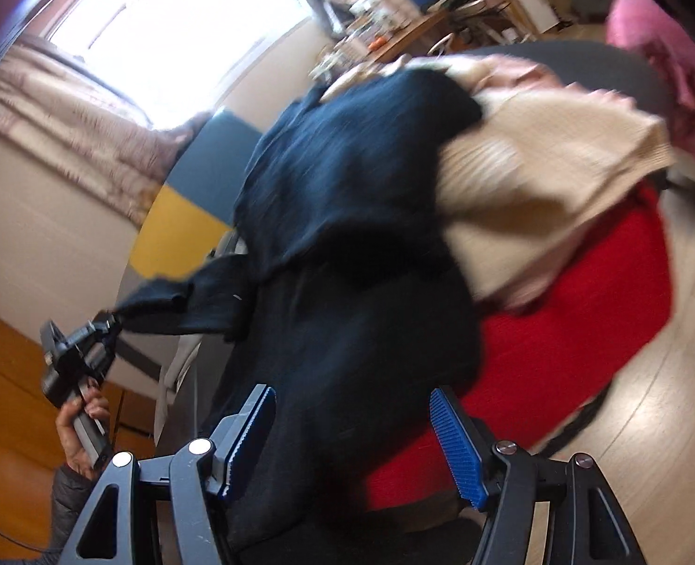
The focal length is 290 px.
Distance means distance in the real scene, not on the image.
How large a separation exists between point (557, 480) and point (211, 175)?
122.3 cm

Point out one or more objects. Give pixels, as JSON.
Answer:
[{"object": "cream sweater", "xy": [539, 171]}]

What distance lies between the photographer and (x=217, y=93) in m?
1.090

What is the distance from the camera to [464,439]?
0.242ft

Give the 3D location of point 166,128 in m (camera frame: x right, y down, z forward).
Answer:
(-0.716, -0.636, 0.856)

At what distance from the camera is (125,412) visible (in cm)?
115.9

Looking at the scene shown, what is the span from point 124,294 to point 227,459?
1.423 metres

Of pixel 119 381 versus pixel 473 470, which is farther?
pixel 119 381

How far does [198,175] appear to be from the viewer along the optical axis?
3.243 feet

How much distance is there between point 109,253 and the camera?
1102 mm

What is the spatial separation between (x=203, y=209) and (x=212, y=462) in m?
1.152

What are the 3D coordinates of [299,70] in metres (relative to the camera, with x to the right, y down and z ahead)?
(-0.242, -1.065, 1.132)

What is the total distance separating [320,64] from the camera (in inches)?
41.86

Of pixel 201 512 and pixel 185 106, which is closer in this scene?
pixel 201 512

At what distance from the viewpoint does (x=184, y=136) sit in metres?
0.926

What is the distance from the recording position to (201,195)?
3.306 ft

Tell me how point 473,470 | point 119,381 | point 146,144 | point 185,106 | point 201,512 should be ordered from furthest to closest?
point 119,381, point 185,106, point 146,144, point 473,470, point 201,512

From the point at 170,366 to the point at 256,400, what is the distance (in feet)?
3.975
